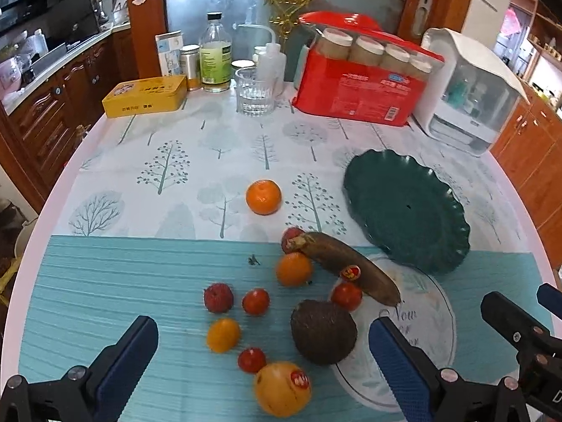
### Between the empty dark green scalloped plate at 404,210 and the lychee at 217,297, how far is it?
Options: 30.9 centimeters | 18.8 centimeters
30.9 centimeters

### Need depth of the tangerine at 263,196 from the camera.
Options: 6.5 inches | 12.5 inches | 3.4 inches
12.5 inches

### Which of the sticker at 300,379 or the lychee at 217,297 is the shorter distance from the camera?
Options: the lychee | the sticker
the sticker

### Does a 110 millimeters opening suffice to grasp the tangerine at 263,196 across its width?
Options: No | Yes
Yes

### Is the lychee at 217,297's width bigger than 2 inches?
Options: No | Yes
No

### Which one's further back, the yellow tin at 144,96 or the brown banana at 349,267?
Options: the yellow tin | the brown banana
the yellow tin

